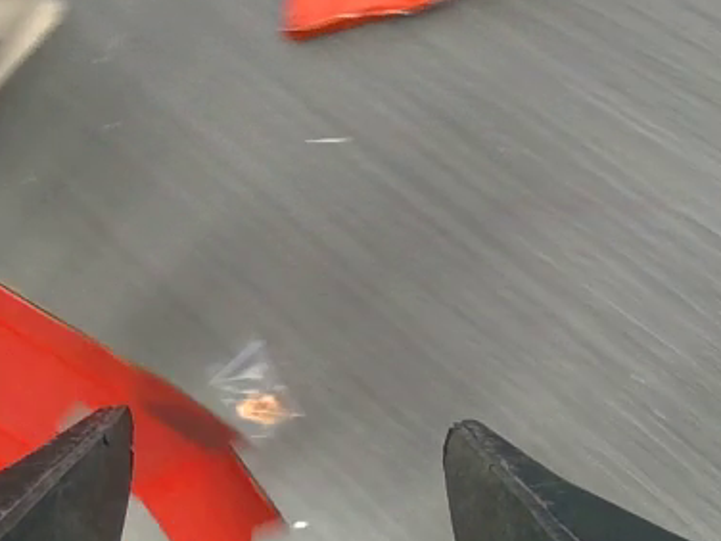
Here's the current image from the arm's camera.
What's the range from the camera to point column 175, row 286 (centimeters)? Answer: I'd estimate 48.2 cm.
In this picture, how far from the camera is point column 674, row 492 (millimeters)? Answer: I'd estimate 391 mm.
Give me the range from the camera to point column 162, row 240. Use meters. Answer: It's roughly 0.493 m from the lens.
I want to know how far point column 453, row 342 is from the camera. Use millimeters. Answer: Close to 436 mm.
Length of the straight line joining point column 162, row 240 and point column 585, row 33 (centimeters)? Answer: Close to 29.2 cm.
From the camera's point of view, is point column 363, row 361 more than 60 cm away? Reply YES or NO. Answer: NO
